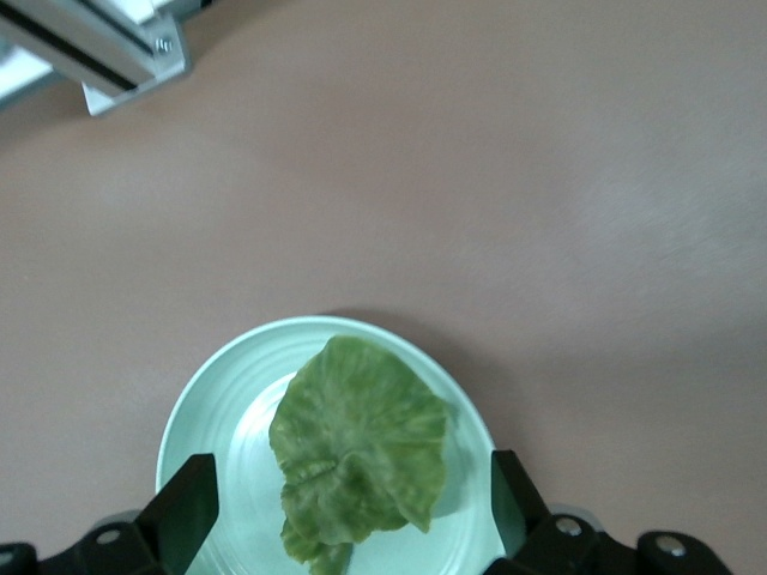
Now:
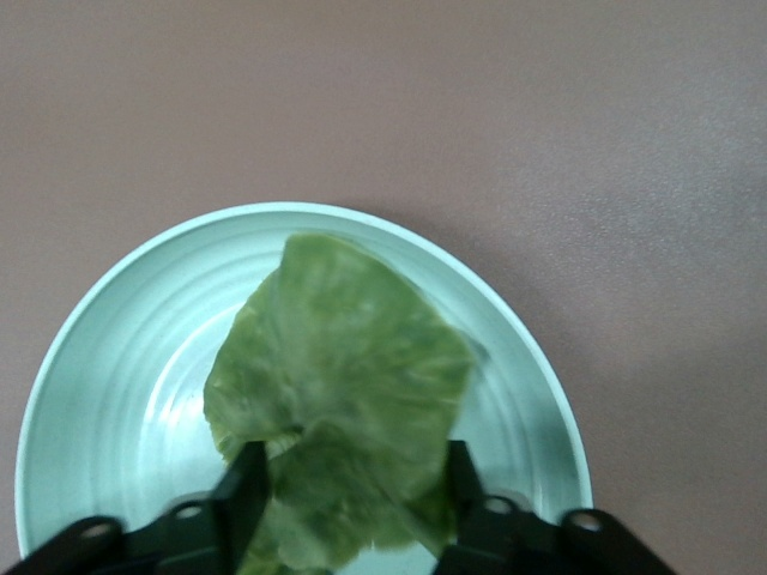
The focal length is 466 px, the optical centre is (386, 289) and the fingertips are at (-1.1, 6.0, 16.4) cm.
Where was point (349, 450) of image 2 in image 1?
[368, 472]
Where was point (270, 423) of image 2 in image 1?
[315, 454]
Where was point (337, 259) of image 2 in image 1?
[364, 353]
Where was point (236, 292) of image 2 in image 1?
[289, 365]
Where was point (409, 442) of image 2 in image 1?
[407, 469]
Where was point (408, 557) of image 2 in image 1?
[401, 532]
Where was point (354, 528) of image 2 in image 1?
[369, 518]
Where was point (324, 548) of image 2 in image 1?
[350, 531]
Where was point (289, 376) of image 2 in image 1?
[328, 425]
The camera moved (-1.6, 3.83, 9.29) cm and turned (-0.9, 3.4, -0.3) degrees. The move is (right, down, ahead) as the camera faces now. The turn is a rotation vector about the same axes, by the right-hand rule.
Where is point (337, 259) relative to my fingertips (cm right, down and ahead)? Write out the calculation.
Match in image 1: (364, 353)
Lens distortion: small
Corrected for the turn = (364, 353) rotated by (0.9, -3.4, 0.3) degrees = (336, 346)
Shift in y = 346 - 259 = 87 px
Pixels from centre = 346 - 289 = 57 px
Depth = (focal length * move down - pixels from centre * move ahead) / shift = (466 * 3.83 - 57 * 9.29) / 87 = (1784.78 - 529.53) / 87 = 1255.25 / 87 = 14.4 cm
Right of the camera = (x - centre x) * depth / focal length = (337 - 386) * 14.4 / 466 = -1.5 cm
Down from the camera = (y - centre y) * depth / focal length = (259 - 289) * 14.4 / 466 = -0.9 cm
Offset = (right, down, depth) - fingertips = (-1.5, -0.9, 14.4) - (-1.1, 6.0, 16.4) = (-0.4, -6.9, -2.0) cm
If I closed now, would that point be between the fingertips? no
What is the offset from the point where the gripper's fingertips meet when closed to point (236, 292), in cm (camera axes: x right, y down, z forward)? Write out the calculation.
Match in image 1: (289, 365)
Lens distortion: small
Corrected for the turn = (289, 365) rotated by (0.9, -3.4, 0.3) degrees = (260, 358)
Shift in y = 358 - 292 = 66 px
Pixels from centre = 358 - 289 = 69 px
Depth = (focal length * move down - pixels from centre * move ahead) / shift = (466 * 3.83 - 69 * 9.29) / 66 = (1784.78 - 641.01) / 66 = 1143.77 / 66 = 17.3 cm
Right of the camera = (x - centre x) * depth / focal length = (236 - 386) * 17.3 / 466 = -5.6 cm
Down from the camera = (y - centre y) * depth / focal length = (292 - 289) * 17.3 / 466 = 0.1 cm
Offset = (right, down, depth) - fingertips = (-5.6, 0.1, 17.3) - (-1.1, 6.0, 16.4) = (-4.5, -5.9, 0.9) cm
If I closed now, would that point be between the fingertips? no
